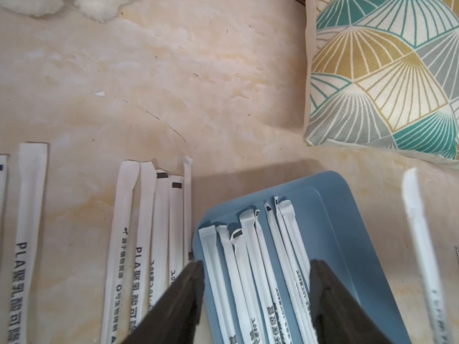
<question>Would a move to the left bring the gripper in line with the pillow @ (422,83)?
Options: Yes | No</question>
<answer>No</answer>
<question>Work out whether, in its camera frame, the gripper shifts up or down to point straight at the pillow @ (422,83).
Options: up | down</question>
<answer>up</answer>
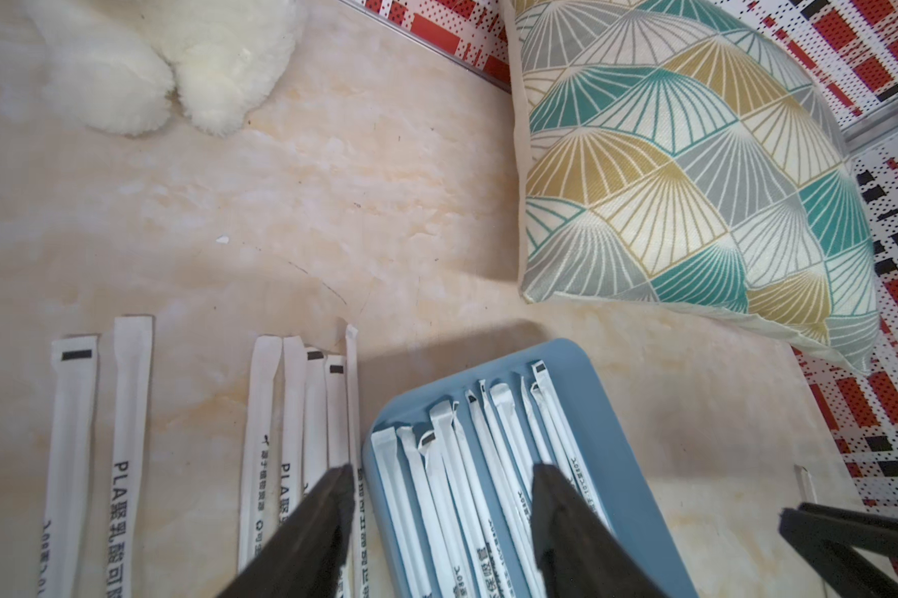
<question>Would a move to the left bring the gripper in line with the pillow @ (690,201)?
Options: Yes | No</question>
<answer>No</answer>
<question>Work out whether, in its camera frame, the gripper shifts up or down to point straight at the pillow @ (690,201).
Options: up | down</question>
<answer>up</answer>
